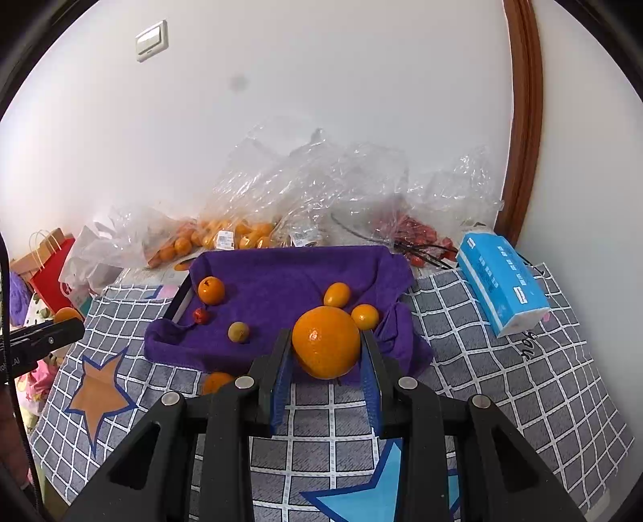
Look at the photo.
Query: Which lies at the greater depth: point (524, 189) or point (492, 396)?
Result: Point (524, 189).
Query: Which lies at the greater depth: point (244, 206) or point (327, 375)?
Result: Point (244, 206).
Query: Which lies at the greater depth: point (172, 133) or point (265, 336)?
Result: Point (172, 133).
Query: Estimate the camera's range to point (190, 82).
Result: 33.1 cm.
